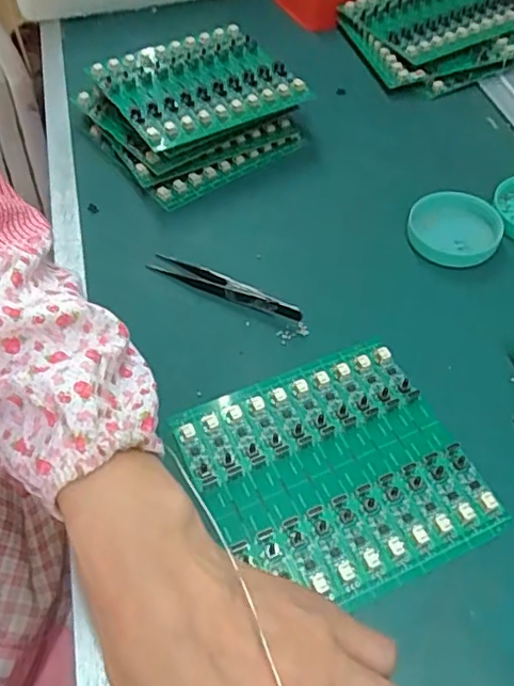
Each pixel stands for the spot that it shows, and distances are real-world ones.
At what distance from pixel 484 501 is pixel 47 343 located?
9.22 inches

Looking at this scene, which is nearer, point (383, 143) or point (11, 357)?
point (11, 357)

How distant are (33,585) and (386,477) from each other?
25.4 centimetres

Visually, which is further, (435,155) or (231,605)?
(435,155)

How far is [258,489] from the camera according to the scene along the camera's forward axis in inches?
12.70

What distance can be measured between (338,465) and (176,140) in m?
0.27

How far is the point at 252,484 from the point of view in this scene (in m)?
0.32

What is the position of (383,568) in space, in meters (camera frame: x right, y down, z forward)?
(0.062, 0.110, 0.293)

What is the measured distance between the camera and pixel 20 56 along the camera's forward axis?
1001 millimetres

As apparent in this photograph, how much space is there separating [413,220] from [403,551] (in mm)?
240

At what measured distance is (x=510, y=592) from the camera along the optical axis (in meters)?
0.29

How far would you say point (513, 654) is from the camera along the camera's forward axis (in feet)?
0.90

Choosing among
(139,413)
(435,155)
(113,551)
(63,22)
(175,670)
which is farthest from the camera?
(63,22)

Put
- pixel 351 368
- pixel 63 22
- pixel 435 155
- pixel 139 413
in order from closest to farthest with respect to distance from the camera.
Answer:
pixel 139 413 → pixel 351 368 → pixel 435 155 → pixel 63 22

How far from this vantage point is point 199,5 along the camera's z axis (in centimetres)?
70.8

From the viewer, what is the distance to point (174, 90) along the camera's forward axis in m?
0.49

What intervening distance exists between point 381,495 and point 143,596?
0.455 ft

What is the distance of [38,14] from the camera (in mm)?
649

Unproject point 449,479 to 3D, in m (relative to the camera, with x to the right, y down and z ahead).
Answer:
(0.103, 0.073, 0.322)

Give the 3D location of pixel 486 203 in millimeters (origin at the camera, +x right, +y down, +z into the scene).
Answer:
(170, -103, 446)

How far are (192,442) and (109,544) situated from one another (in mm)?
105

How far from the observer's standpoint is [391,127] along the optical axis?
53.1 cm

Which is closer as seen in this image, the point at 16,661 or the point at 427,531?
the point at 427,531
